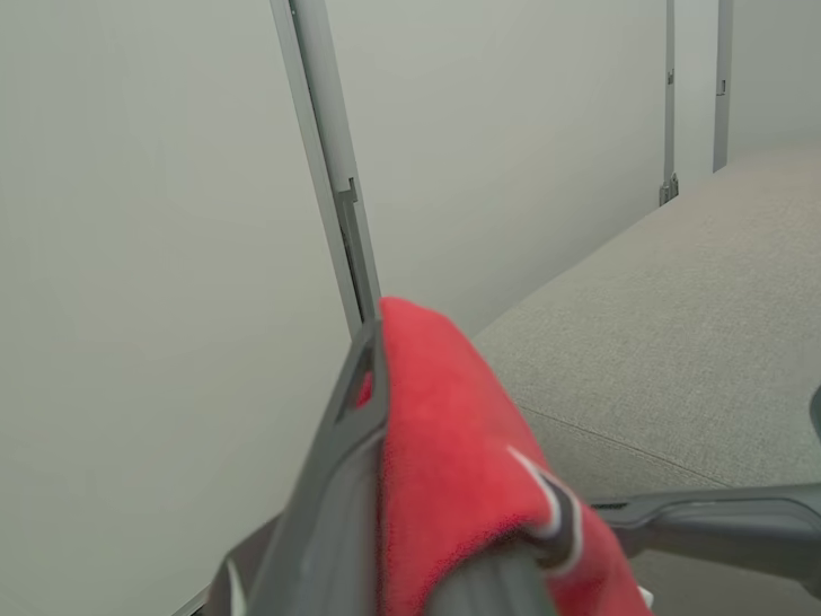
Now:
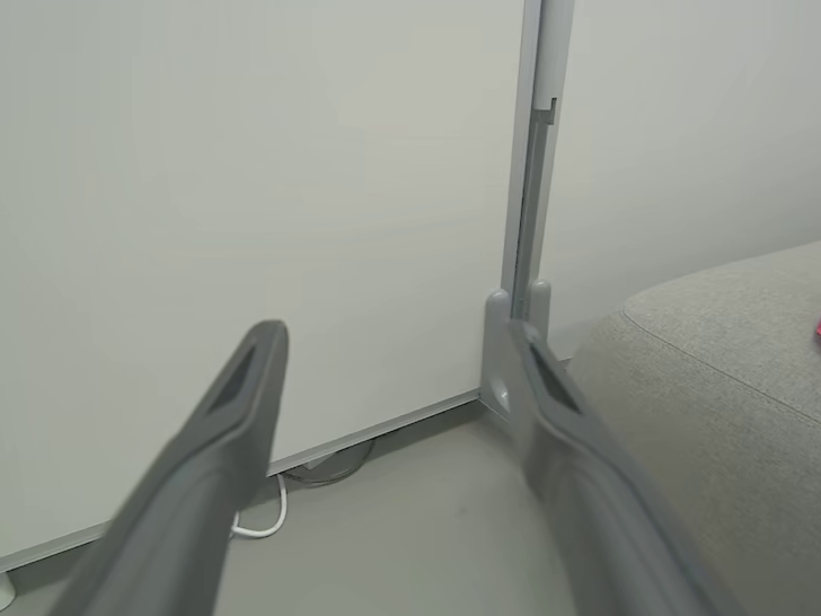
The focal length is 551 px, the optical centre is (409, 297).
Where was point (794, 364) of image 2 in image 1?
[595, 392]
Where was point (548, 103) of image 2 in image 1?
[347, 183]
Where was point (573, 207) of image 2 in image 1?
[400, 265]
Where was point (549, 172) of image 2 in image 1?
[367, 242]
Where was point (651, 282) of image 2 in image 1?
[493, 305]
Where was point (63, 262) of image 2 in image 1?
out of view
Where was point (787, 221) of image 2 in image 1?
[594, 213]
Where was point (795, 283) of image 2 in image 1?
[589, 304]
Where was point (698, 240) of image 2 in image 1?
[523, 255]
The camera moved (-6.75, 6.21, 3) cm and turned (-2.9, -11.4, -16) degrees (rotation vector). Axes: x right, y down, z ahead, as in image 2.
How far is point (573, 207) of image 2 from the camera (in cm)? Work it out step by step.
Same point in image 1: (400, 265)
Lens distortion: small
Without the rotation = (400, 265) rotated by (2.9, 11.4, 16) degrees = (523, 251)
Parallax in x = 523 - 573 = -50 px
Pixels from centre = 523 - 409 = 114 px
Depth = (focal length × move right - pixels from centre × move ahead) / parallax = (551 × (-6.75) - 114 × 3) / (-50) = (-3719.25 - 342) / (-50) = -4061.25 / (-50) = 81.2 cm
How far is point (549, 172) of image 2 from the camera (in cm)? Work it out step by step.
Same point in image 1: (367, 242)
Lens distortion: small
Without the rotation = (367, 242) rotated by (2.9, 11.4, 16) degrees = (497, 219)
Parallax in x = 497 - 549 = -52 px
Pixels from centre = 497 - 409 = 88 px
Depth = (focal length × move right - pixels from centre × move ahead) / parallax = (551 × (-6.75) - 88 × 3) / (-52) = (-3719.25 - 264) / (-52) = -3983.25 / (-52) = 76.6 cm
